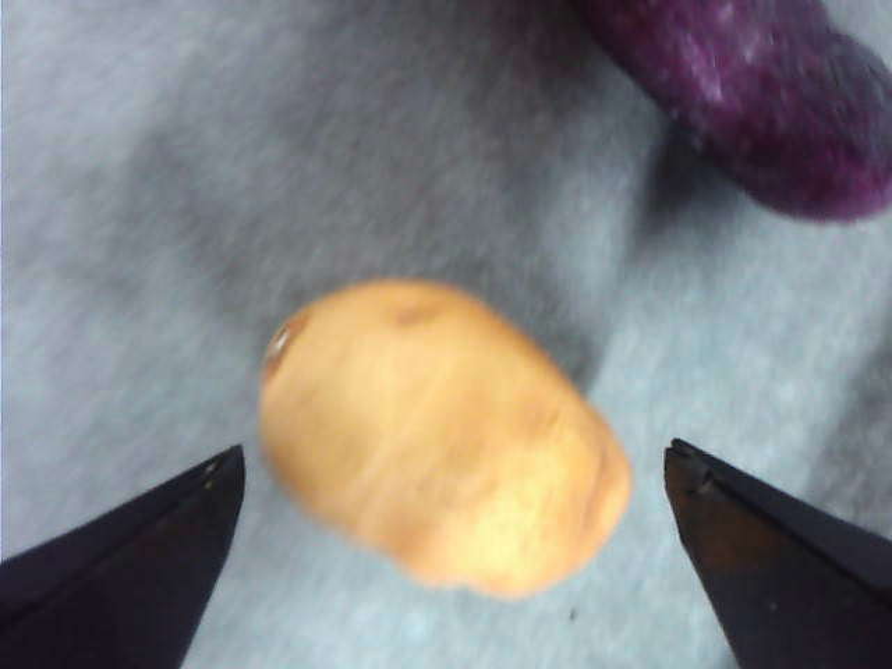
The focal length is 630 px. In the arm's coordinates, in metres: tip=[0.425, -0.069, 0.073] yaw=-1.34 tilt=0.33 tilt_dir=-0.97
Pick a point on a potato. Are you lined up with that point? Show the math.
Potato: at (423, 428)
Spot straight below the gripper: (459, 484)
Gap right in the picture ≈ -0.006 m
Gap up in the picture ≈ 0.012 m
Picture right, in the arm's axes = (cos(yaw), sin(yaw)) = (cos(-1.34), sin(-1.34)) = (0.229, -0.973)
Picture up, in the arm's axes = (-sin(yaw), cos(yaw)) = (0.973, 0.229)
Move = gap right × picture right + gap up × picture up = -0.006 × (0.229, -0.973) + 0.012 × (0.973, 0.229) = (0.010, 0.009) m
Target = tip + move = (0.425, -0.069) + (0.010, 0.009) = (0.435, -0.060) m
Distance to move = √(0.010² + 0.009²) = 0.013 m
Lined up (within 0.02 m)? 0.013 < 0.02, so yes
